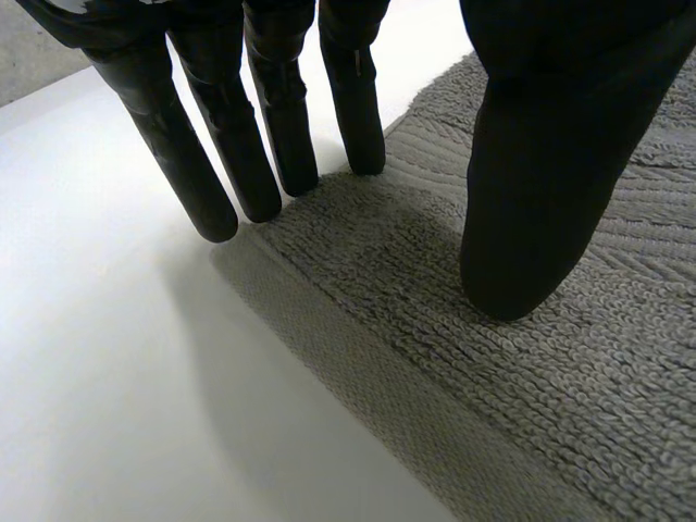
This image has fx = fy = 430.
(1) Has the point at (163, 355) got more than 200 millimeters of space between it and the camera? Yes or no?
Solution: Yes
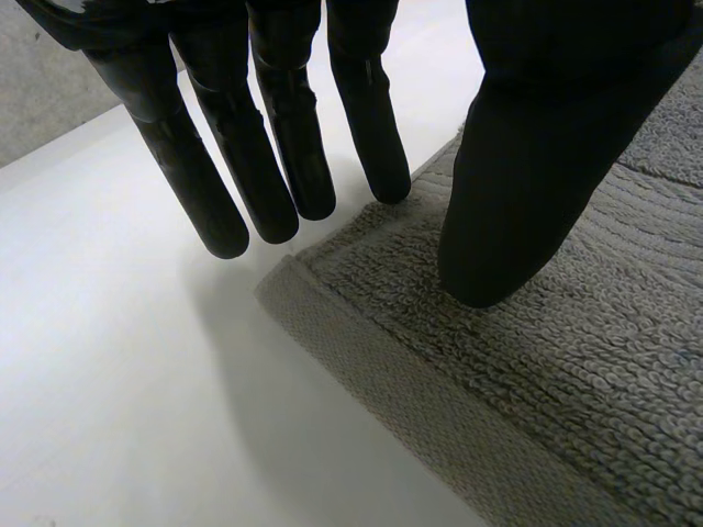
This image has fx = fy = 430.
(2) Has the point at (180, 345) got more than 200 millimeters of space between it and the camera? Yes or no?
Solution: Yes
